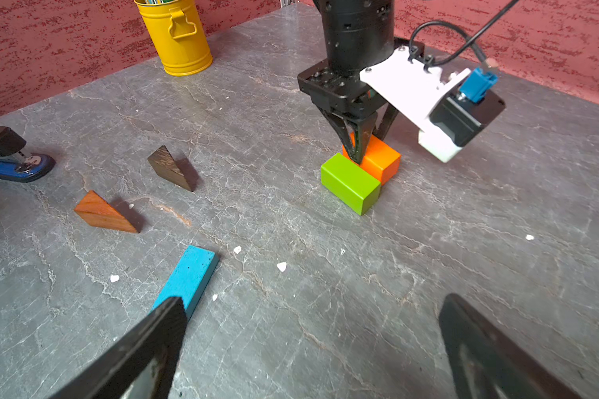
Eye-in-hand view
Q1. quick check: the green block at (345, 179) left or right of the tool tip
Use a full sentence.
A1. Compared with the jaws, the green block at (345, 179) is off to the right.

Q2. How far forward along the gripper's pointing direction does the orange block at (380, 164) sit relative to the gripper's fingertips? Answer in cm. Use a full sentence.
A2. Along where the gripper points, the separation between its tips and the orange block at (380, 164) is 18.6 cm.

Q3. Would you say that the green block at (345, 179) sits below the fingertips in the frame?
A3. No.

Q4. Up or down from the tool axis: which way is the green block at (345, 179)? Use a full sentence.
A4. In the tool frame, the vertical direction toward the green block at (345, 179) is down.

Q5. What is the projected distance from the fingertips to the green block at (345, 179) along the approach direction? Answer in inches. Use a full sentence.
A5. The approach depth from the fingertips to the green block at (345, 179) is about 7.1 in.

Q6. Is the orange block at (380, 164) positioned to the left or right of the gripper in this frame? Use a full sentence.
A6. With the gripper as reference, the orange block at (380, 164) sits to the right.

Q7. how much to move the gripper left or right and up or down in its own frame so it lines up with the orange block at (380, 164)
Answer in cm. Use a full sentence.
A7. The alignment correction needed for the orange block at (380, 164) in the tool frame is 7.2 cm to the right and 3.6 cm down.

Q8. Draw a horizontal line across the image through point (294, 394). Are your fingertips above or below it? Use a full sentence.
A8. The fingertips appear above point (294, 394) in the image.

